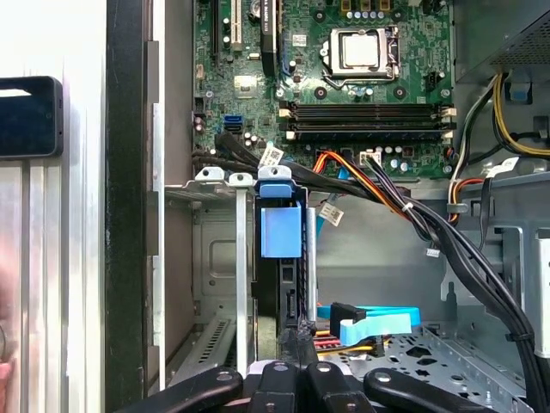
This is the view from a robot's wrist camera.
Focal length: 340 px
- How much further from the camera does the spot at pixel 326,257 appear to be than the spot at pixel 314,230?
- ~14.3 cm
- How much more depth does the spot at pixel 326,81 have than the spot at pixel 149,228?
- ~15.4 cm
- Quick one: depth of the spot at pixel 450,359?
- ~26.1 cm
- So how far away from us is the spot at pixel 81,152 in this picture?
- ~33.6 cm
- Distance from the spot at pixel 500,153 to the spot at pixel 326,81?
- ~18.1 cm
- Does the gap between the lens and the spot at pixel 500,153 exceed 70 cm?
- no
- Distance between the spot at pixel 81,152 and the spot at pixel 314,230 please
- ~26.9 cm
